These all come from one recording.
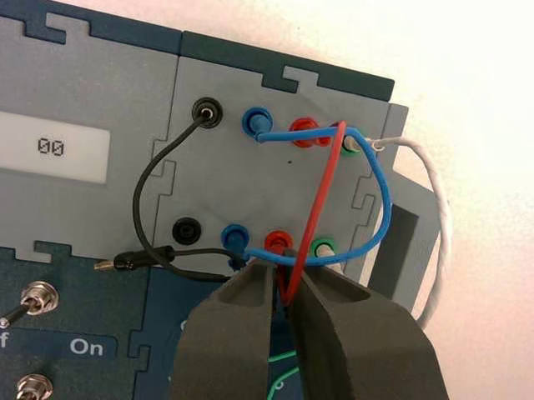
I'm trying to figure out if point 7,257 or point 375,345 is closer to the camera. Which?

Point 375,345 is nearer.

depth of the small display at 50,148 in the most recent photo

Roughly 15.3cm from the viewpoint.

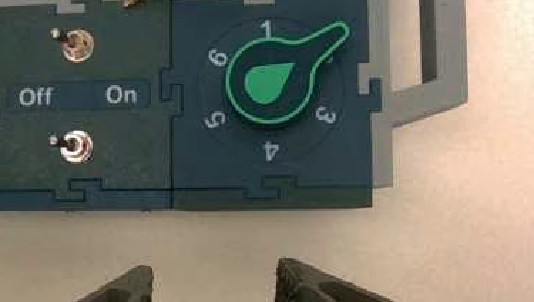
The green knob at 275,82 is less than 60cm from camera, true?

Yes

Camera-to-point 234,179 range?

Looks like 30.8cm.

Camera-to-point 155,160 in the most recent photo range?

Maybe 30.8cm.

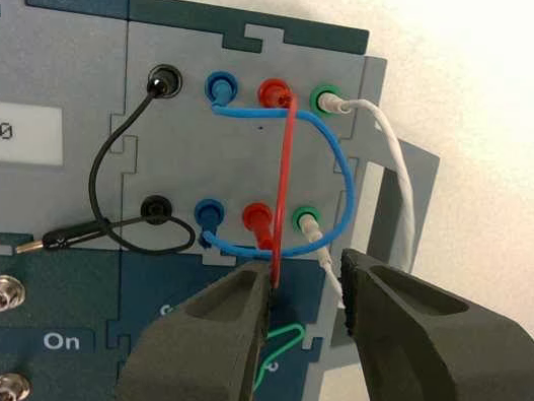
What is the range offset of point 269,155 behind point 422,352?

It's 11.6cm deeper.

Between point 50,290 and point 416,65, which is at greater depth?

I think point 416,65.

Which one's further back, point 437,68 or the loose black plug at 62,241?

Point 437,68 is further away.

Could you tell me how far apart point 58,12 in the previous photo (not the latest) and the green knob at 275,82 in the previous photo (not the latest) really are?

Looks like 12.4cm.

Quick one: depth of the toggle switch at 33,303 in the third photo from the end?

16.2cm or so.

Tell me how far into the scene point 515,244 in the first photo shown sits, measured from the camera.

Roughly 31.0cm from the viewpoint.

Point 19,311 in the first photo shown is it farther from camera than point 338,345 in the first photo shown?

Yes

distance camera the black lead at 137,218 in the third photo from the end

Depth: 16.4cm.

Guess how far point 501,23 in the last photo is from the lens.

It's 27.7cm away.

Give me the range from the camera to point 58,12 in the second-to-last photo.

31.5cm, roughly.

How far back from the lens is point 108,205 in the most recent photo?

That's 19.2cm.

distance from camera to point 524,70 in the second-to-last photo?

Roughly 40.7cm from the viewpoint.

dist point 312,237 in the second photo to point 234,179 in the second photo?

They're about 10.5cm apart.

